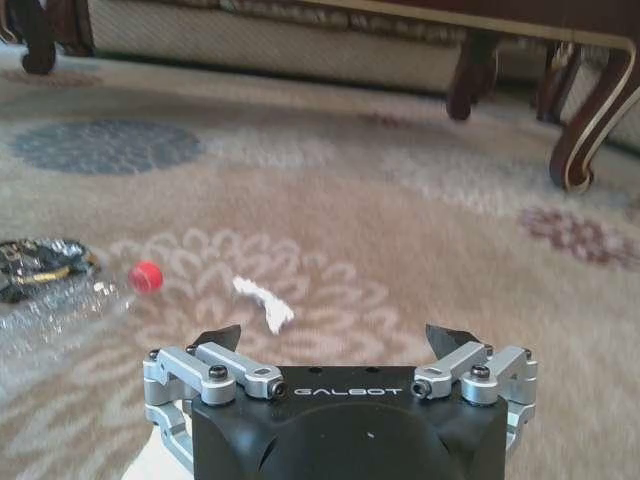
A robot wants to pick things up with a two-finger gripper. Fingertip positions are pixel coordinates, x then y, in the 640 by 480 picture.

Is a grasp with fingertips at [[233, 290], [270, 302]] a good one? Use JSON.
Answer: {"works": false, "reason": "finger_hits_object"}

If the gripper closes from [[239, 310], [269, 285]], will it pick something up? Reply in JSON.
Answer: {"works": true}

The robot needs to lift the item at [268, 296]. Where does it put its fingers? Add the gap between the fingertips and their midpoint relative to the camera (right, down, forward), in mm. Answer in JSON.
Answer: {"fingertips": [[246, 310], [270, 285]], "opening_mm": 51, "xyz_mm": [-62, 61, 438]}

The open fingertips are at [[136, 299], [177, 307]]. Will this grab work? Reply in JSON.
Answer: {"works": false, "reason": "finger_hits_object"}

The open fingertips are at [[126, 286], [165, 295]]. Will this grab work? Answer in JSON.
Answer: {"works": true}

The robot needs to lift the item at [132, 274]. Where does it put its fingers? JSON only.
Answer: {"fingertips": [[119, 286], [173, 294]]}

